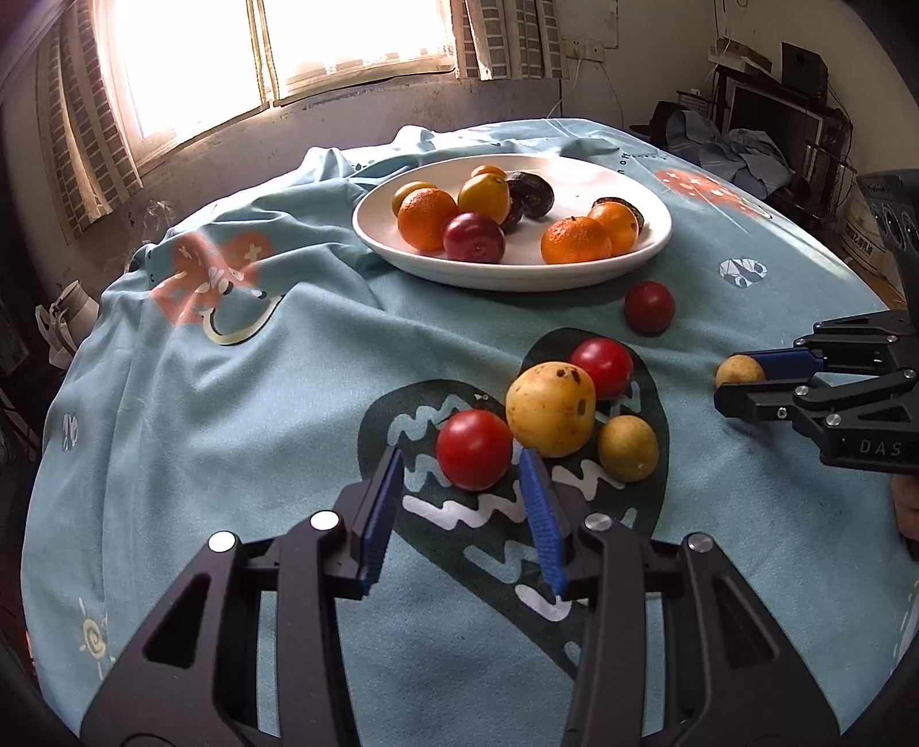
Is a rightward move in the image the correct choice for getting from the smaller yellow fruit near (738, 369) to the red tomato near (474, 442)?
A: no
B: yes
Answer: A
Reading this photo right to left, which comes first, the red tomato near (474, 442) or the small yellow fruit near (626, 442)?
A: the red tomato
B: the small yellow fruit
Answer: B
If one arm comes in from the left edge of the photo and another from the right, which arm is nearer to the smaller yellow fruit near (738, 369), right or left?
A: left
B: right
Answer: B
